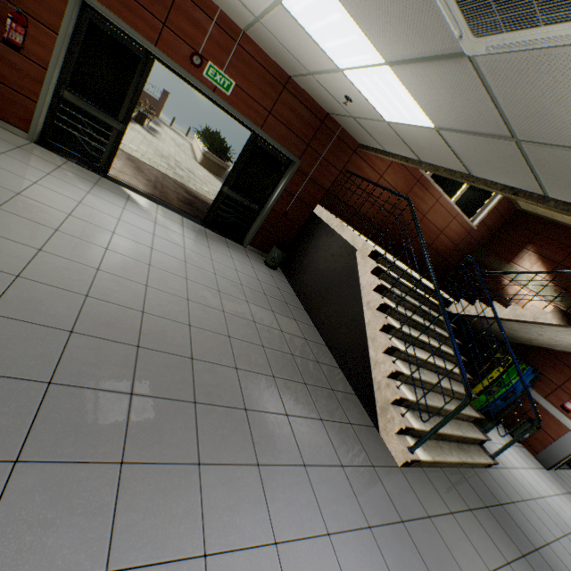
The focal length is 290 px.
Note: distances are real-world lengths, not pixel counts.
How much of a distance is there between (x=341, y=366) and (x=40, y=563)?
3.89 meters

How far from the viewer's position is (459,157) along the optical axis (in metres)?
3.63

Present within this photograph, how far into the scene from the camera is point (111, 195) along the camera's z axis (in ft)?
15.4

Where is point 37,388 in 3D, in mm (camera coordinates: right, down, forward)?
(-1547, 644, 1784)

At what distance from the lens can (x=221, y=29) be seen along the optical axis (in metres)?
4.57

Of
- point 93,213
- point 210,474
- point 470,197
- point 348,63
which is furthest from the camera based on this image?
point 470,197

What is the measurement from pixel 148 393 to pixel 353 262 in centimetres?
403

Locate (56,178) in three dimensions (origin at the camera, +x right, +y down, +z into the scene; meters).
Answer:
(-3.28, -1.53, 4.09)

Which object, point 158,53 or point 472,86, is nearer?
point 472,86

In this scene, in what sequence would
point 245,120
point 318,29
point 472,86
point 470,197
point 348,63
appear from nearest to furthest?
point 472,86 → point 318,29 → point 348,63 → point 245,120 → point 470,197

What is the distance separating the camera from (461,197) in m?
8.22

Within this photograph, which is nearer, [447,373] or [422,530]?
[422,530]

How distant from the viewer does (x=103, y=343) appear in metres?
2.32

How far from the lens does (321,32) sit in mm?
3090

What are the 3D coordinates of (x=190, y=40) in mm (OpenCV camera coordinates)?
(-1504, -3877, 4520)

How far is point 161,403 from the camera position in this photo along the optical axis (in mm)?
2199

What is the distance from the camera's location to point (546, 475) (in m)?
6.16

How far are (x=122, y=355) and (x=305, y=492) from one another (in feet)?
6.10

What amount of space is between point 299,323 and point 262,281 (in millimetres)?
1185

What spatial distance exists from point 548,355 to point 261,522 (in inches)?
337

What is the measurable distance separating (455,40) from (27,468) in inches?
146

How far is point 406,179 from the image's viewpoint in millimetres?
7121
